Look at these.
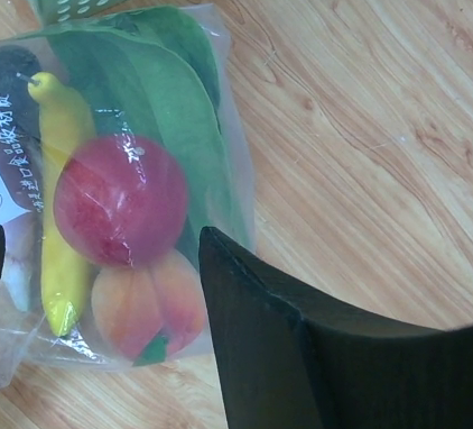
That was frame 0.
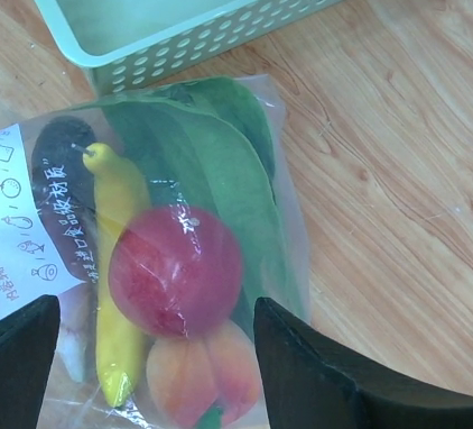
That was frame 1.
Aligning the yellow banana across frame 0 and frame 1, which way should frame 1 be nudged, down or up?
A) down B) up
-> B)
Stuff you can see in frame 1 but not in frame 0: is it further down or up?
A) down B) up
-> B)
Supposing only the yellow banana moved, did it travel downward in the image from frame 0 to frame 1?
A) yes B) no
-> A)
